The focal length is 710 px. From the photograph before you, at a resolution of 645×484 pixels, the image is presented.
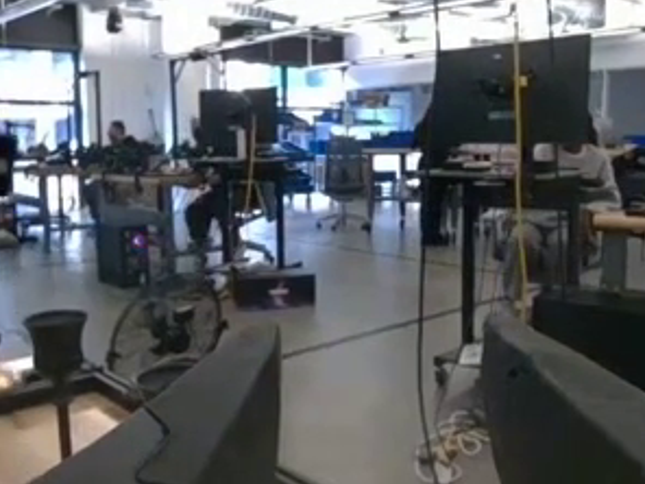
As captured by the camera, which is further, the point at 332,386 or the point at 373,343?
the point at 373,343

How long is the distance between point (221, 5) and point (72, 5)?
3.493 ft

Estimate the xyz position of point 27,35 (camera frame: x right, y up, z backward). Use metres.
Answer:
(-2.129, 1.485, -5.017)

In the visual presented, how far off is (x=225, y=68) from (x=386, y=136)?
1.291 m

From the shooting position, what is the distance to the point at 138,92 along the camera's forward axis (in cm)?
518.6

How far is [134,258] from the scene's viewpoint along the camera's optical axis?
5234mm

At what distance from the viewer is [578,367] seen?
0.086 m

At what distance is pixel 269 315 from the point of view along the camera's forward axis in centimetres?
445.7

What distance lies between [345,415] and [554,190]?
4.089 ft

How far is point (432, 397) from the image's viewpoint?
10.290 feet

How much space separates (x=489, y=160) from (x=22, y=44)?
3.743m

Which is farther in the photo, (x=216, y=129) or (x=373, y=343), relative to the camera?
(x=216, y=129)

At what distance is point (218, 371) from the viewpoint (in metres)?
0.083

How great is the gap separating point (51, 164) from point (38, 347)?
5140 millimetres

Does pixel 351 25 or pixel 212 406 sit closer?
pixel 212 406

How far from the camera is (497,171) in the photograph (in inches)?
109.26

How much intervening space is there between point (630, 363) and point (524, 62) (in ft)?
3.867

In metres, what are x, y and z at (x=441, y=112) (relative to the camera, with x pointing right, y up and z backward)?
(0.497, 0.545, -2.952)

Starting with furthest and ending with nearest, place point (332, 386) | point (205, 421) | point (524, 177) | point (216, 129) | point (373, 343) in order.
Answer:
1. point (216, 129)
2. point (373, 343)
3. point (332, 386)
4. point (524, 177)
5. point (205, 421)

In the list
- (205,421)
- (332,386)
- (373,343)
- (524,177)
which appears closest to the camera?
(205,421)

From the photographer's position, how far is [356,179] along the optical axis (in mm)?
5295

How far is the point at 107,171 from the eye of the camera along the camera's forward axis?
512.8 cm

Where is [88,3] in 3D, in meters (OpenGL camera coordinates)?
(-1.697, 1.728, -5.042)
